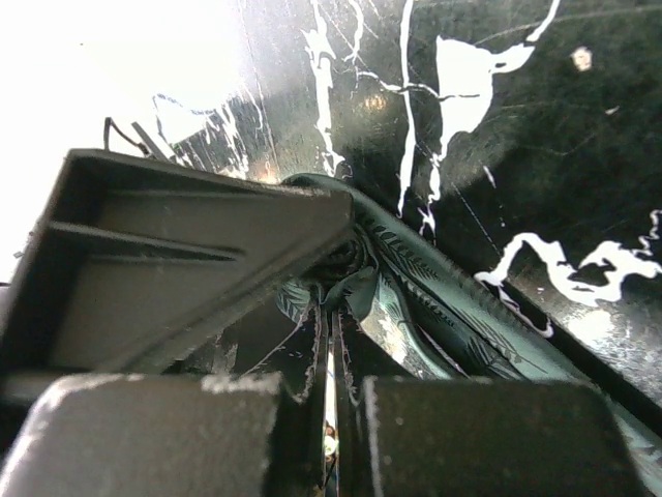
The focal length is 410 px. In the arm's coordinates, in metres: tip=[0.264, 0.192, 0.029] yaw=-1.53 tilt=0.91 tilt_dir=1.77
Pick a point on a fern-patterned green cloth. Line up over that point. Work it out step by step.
Fern-patterned green cloth: pixel (460, 330)
Spot straight below the gripper: (362, 282)
Offset right in the image ≈ 0.039 m
Offset up in the image ≈ 0.012 m (as if seen from straight overhead; perspective puts the point's pixel below the landing spot)
Image right, in the arm's axes = (cos(yaw), sin(yaw)) = (cos(-1.53), sin(-1.53)) = (0.041, -0.999)
Image up, in the arm's axes = (-sin(yaw), cos(yaw)) = (0.999, 0.041)
Move = offset right × image right + offset up × image up = 0.039 × (0.041, -0.999) + 0.012 × (0.999, 0.041) = (0.014, -0.038) m
New position = tip + move = (0.264, 0.192) + (0.014, -0.038) = (0.278, 0.154) m
Length of the move = √(0.014² + (-0.038)²) = 0.040 m
Lined up before moving (within 0.02 m)? 0.040 ≥ 0.02, so no
